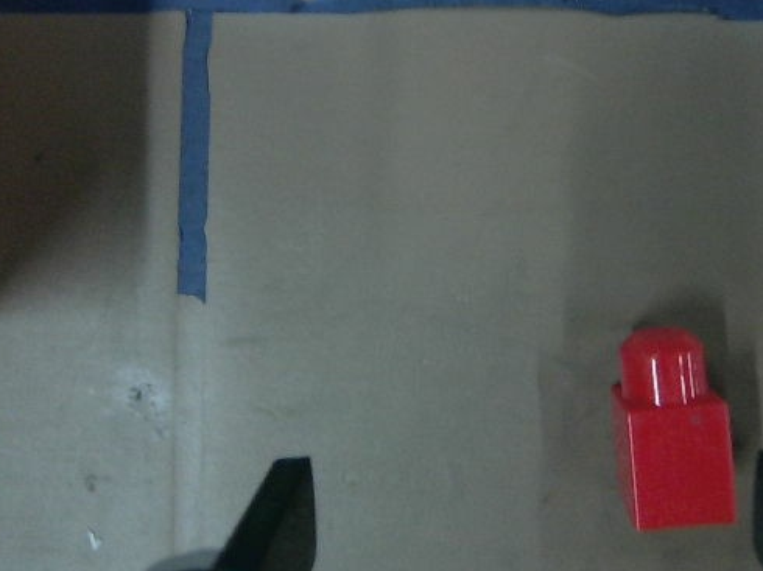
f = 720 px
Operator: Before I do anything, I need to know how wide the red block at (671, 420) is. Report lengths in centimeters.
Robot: Roughly 3 cm.
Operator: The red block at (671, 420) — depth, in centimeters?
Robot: Roughly 22 cm.
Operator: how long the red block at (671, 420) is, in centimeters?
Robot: Roughly 6 cm.
